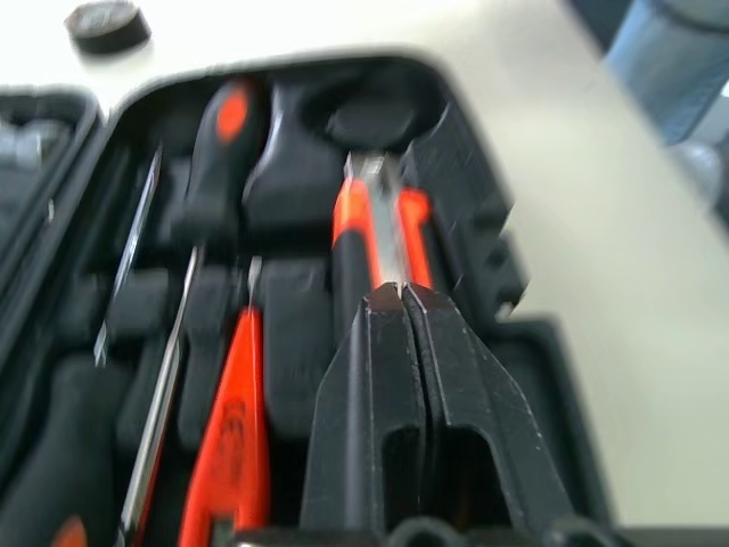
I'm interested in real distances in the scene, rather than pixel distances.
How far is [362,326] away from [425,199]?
3.09 inches

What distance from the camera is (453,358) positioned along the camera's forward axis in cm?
6.4

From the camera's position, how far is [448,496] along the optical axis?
6.1cm

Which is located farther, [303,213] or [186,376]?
[303,213]

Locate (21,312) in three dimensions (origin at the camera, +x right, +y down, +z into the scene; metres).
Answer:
(-0.096, 0.010, 0.125)

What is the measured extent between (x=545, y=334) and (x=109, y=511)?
0.11m

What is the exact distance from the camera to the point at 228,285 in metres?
0.13

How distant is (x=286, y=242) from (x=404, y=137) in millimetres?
62

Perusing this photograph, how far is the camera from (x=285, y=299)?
0.12 meters

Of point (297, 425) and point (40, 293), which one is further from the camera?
point (40, 293)

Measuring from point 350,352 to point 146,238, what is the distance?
112 mm

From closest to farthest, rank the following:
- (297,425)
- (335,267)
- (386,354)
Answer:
1. (386,354)
2. (297,425)
3. (335,267)

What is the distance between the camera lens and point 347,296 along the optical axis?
11.8cm

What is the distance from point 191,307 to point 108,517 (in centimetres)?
5.4

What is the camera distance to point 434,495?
6.1 cm

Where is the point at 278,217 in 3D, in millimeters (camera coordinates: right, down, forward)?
(-29, -20, 150)

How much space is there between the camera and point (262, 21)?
28.4 centimetres

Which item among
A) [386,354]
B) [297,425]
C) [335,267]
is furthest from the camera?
[335,267]

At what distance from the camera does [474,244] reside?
0.12 metres

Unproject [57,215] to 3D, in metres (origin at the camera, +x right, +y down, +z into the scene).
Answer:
(-0.102, -0.020, 0.148)

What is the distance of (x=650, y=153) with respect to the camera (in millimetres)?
178

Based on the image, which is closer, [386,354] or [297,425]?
[386,354]

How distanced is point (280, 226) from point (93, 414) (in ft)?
0.25
